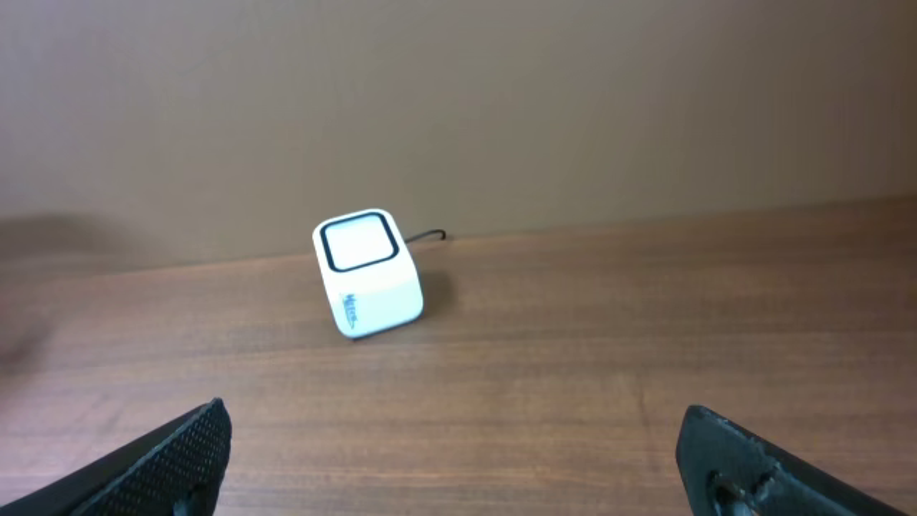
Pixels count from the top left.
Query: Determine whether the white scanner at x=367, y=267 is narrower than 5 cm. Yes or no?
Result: no
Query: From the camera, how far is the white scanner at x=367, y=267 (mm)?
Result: I'd estimate 457 mm.
